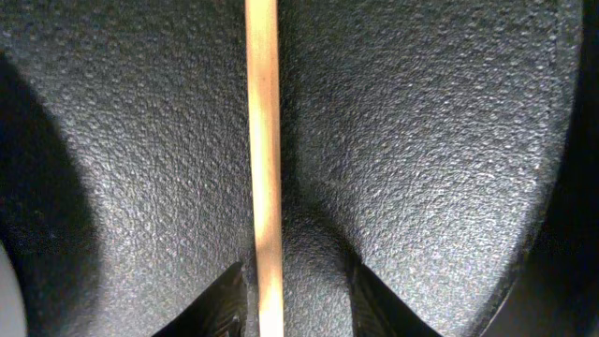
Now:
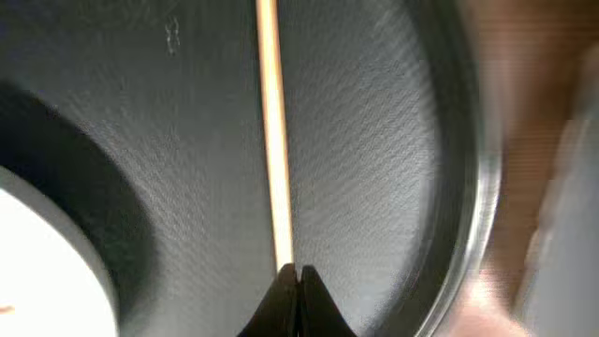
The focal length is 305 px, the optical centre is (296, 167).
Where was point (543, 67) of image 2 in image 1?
out of view
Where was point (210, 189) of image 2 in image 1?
[233, 156]
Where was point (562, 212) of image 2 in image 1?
out of view
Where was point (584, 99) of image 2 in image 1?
out of view
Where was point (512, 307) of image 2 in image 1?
out of view
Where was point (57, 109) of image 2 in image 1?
out of view
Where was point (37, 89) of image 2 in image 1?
out of view
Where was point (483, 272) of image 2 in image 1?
out of view
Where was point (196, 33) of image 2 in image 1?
out of view
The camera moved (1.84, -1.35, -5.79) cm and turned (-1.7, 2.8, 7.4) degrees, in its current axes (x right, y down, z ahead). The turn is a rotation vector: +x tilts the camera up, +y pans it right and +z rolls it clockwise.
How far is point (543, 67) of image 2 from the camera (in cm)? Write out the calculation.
Match in image 1: out of view, so can't triangulate
Estimated depth ≈ 13.6 cm
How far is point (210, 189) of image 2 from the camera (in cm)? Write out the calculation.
Match in image 1: (233, 156)
Lens distortion: small
Corrected for the turn = (233, 156) rotated by (1.7, -2.8, -7.4) degrees = (216, 156)
Disparity in y = 156 - 189 = -33 px
Pixels from centre = 156 - 167 = -11 px
Depth = (focal length * move down - pixels from centre * move ahead) / disparity = (305 * (-1.35) - (-11) * (-5.79)) / (-33) = (-411.75 - 63.69) / (-33) = -475.44 / (-33) = 14.4 cm
